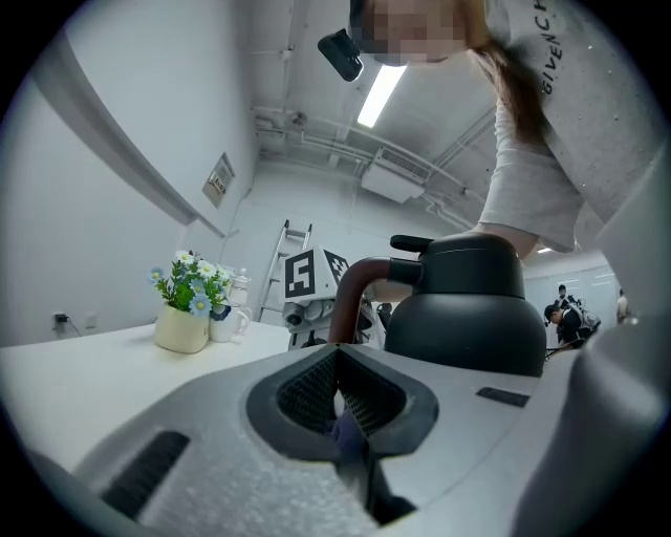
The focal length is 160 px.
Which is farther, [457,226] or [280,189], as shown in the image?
[457,226]

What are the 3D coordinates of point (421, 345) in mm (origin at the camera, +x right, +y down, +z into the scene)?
(54, 49, 87)

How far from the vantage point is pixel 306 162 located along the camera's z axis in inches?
99.69

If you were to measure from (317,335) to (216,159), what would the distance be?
210.4 centimetres

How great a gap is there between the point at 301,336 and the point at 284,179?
112.49 inches

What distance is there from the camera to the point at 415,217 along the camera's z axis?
292.0 cm

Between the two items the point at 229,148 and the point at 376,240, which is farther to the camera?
the point at 376,240

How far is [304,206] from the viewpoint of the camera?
2.421m

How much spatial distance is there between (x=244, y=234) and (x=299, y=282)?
236.7 centimetres

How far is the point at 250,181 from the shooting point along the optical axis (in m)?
2.251

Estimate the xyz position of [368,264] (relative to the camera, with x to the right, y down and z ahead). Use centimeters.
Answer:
(2.7, -0.2, 13.0)

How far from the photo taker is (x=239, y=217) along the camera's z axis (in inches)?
83.72

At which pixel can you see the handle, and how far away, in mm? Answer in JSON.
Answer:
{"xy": [350, 294], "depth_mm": 129}

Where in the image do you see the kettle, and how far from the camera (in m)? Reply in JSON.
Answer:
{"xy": [473, 315], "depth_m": 0.074}

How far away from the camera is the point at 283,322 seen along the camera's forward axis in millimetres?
2023

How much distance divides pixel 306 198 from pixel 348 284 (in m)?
2.634

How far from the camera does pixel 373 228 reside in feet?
8.659

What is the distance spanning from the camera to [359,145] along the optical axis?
2.229m

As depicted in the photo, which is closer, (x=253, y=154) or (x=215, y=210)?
(x=215, y=210)
